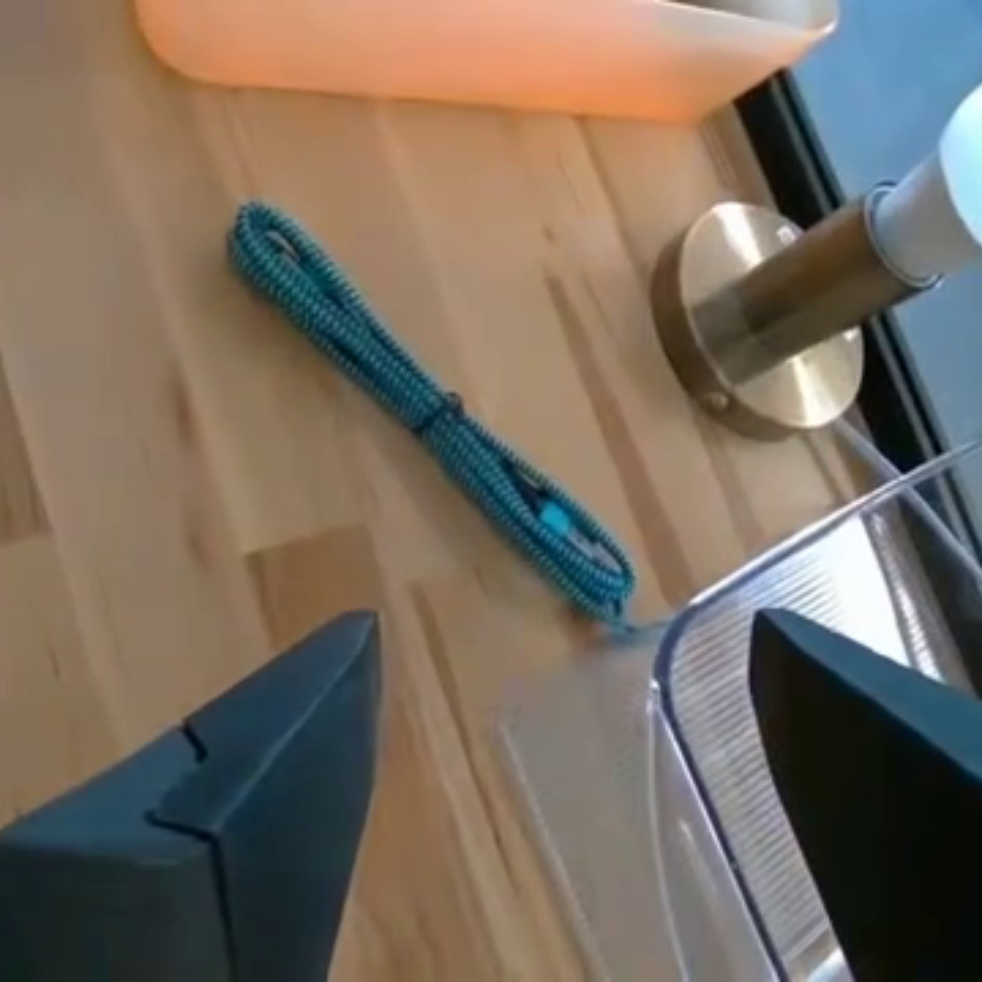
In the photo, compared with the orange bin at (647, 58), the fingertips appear lower.
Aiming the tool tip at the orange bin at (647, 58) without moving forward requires 4 cm to the right and 9 cm up.
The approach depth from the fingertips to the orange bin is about 27 cm.
